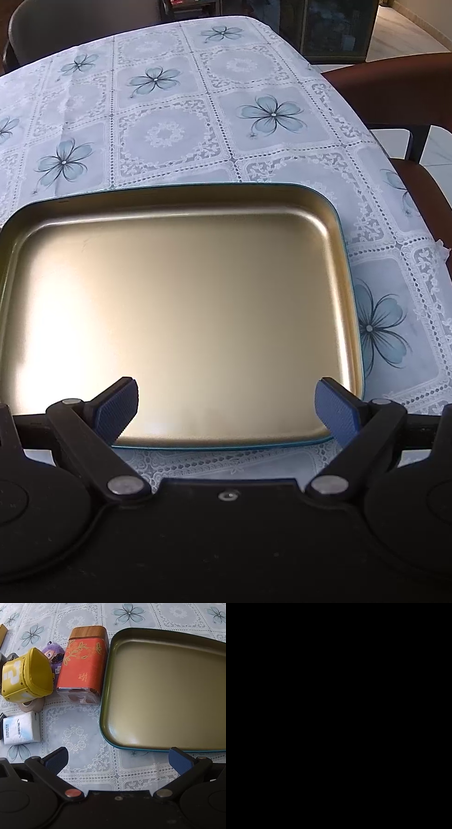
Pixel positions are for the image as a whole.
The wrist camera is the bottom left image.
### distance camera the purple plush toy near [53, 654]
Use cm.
25.6 centimeters

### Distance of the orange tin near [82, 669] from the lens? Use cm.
20.9 centimeters

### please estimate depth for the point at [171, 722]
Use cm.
23.8 centimeters

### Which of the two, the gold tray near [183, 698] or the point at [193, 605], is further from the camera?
the point at [193, 605]

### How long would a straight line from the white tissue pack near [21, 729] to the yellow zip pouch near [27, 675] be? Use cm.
10.3 centimeters

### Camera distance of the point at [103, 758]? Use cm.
24.0 centimeters

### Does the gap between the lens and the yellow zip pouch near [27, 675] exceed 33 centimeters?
no

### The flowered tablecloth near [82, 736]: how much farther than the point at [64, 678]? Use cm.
4.2 centimeters

